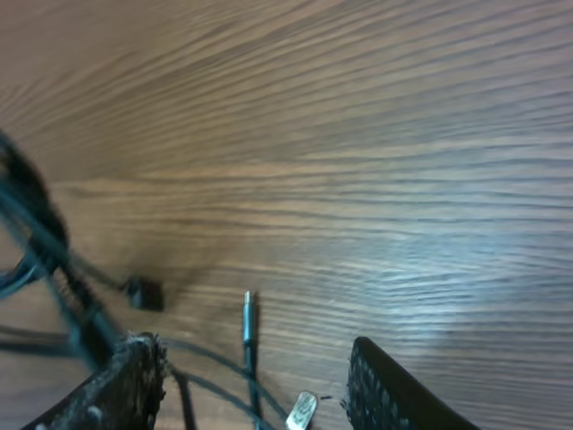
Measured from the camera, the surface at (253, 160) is 264 mm away.
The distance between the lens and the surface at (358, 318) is 215 mm.
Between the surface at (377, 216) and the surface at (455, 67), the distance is 96 mm.
